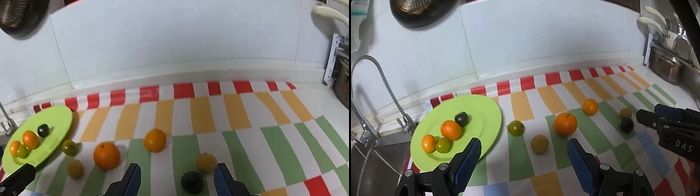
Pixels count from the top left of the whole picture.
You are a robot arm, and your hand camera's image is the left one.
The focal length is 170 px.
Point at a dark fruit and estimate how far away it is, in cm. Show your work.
Location: (192, 181)
Edge pixels: (180, 182), (204, 182)
Size in the image = 204 − 180 = 24 px
Actual size ≈ 2.7 cm
Depth = focal length × actual size ÷ size in the image = 170 × 2.7 ÷ 24 = 19.1 cm
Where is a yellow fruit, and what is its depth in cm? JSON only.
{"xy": [205, 162], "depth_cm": 19.9}
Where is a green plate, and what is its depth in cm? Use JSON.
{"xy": [60, 114], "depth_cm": 33.0}
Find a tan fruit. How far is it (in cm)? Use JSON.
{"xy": [75, 168], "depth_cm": 20.6}
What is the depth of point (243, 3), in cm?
26.9
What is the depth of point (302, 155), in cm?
20.4
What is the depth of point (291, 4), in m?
0.255
